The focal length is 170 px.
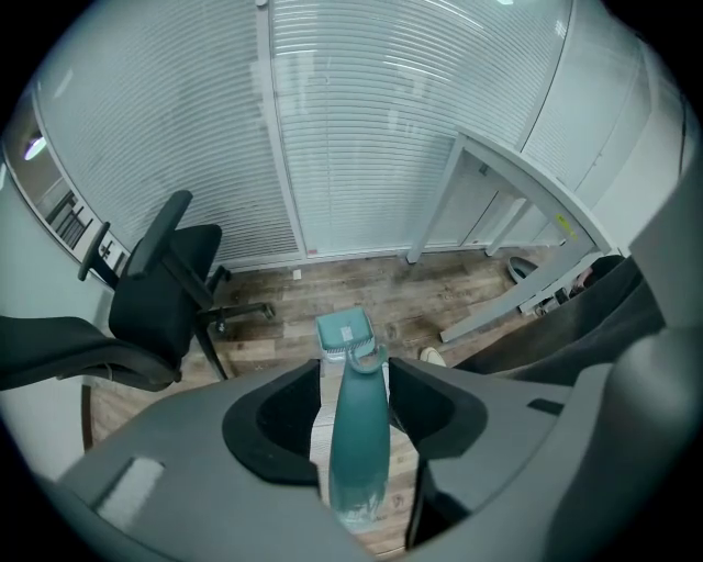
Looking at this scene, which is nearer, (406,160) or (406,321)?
(406,160)

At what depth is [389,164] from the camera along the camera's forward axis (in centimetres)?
56.4

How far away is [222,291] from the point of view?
0.836m

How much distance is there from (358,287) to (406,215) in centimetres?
46.1

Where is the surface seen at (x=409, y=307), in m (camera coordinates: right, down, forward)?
(0.307, 0.151, 0.868)

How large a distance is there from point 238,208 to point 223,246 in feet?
0.926

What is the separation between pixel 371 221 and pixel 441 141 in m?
0.471

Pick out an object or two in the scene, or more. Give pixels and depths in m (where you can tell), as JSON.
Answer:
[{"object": "pan", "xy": [344, 332], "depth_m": 0.764}, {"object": "handle", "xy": [360, 439]}]

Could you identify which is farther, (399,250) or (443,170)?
(399,250)

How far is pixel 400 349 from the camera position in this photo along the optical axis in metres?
0.755

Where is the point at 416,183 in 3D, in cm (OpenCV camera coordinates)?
(28.5, -43.0, 65.0)

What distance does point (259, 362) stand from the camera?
2.220 ft

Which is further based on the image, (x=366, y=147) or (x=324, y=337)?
(x=324, y=337)

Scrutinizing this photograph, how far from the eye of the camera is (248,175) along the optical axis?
1.613 ft

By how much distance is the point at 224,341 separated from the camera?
70.3cm

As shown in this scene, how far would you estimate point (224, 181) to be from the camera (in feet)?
1.559

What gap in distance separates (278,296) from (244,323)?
0.229 meters

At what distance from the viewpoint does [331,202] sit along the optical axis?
2.219 ft
